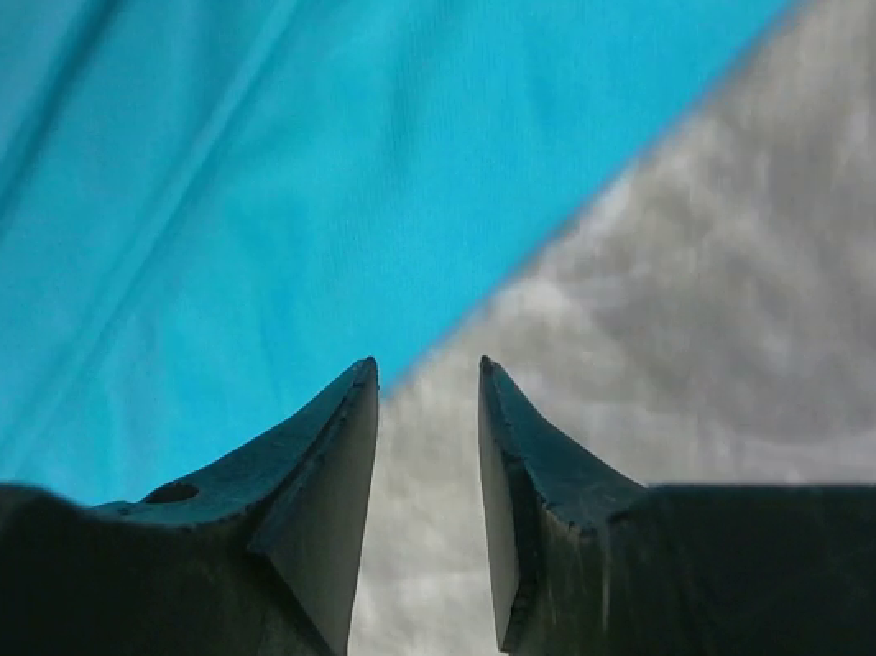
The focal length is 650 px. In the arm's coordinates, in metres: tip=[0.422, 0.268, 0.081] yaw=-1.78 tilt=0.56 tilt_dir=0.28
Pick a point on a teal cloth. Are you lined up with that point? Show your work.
Teal cloth: pixel (232, 150)
Going straight down, the gripper lands at: (486, 288)
Gap right in the picture ≈ -0.084 m
Gap up in the picture ≈ 0.038 m
Picture right, in the arm's axes = (cos(yaw), sin(yaw)) = (cos(-1.78), sin(-1.78)) = (-0.208, -0.978)
Picture up, in the arm's axes = (-sin(yaw), cos(yaw)) = (0.978, -0.208)
Move = gap right × picture right + gap up × picture up = -0.084 × (-0.208, -0.978) + 0.038 × (0.978, -0.208) = (0.055, 0.074) m
Target = tip + move = (0.422, 0.268) + (0.055, 0.074) = (0.477, 0.342) m
Distance to move = √(0.055² + 0.074²) = 0.092 m
Lined up (within 0.02 m)? 0.092 ≥ 0.02, so no
